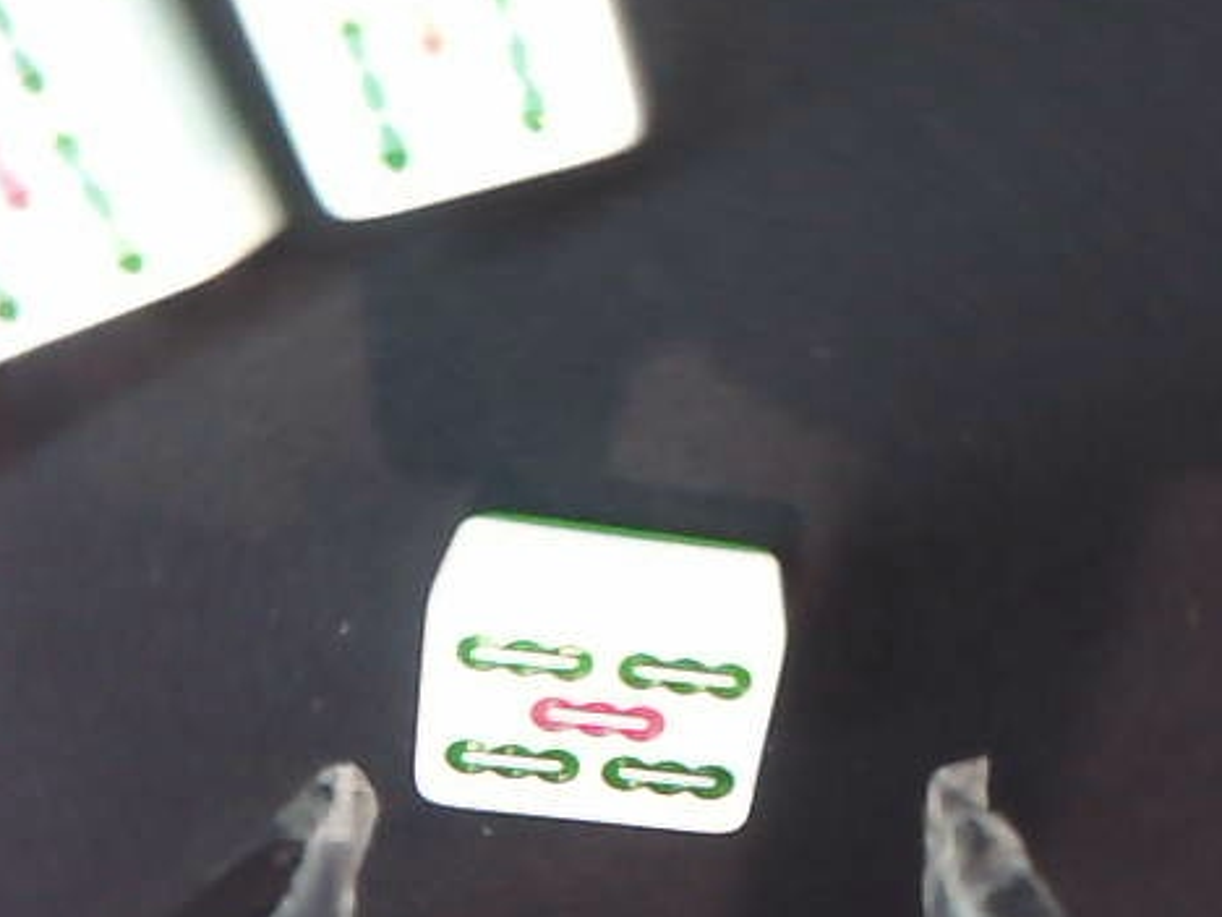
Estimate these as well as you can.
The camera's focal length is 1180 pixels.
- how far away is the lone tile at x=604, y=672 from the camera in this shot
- ~14.8 centimetres
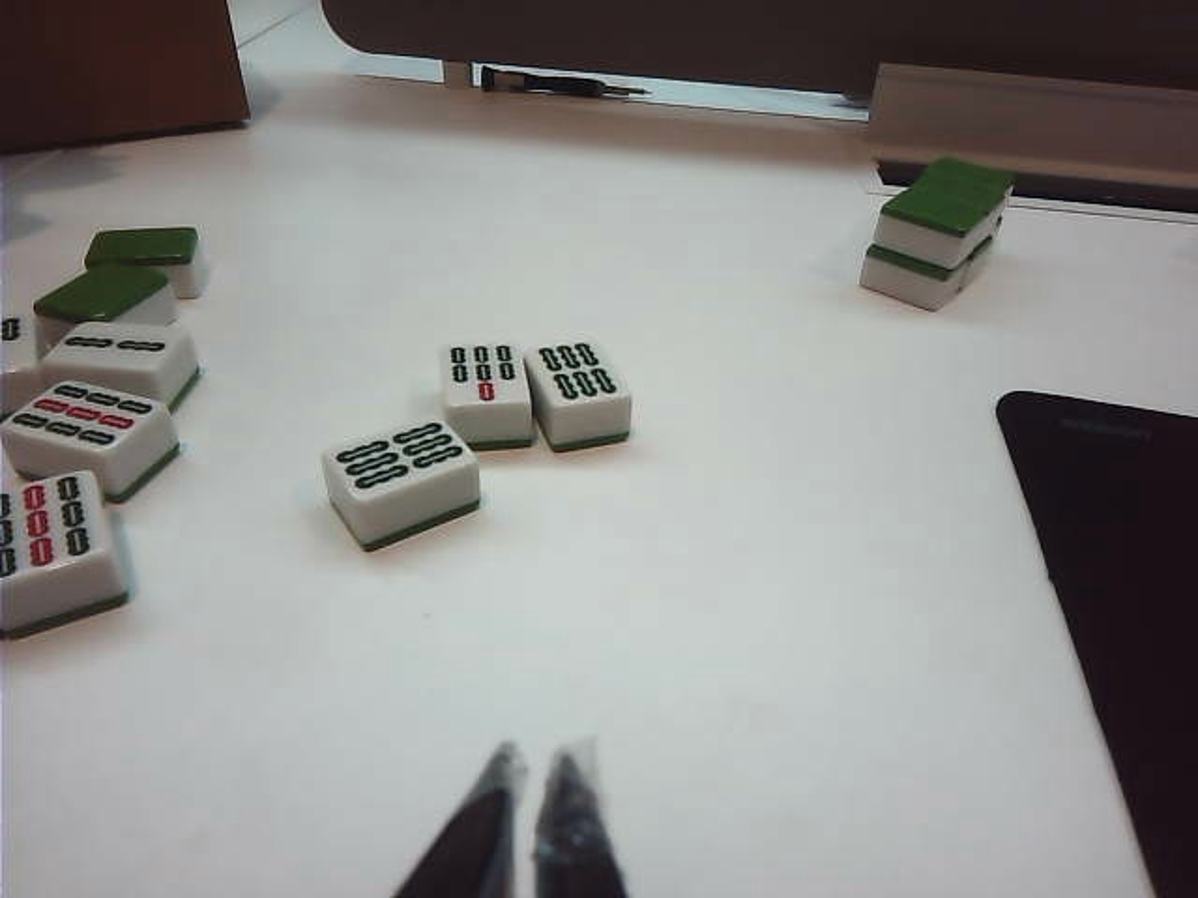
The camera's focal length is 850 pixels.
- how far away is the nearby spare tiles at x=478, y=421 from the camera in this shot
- ~31.9 centimetres
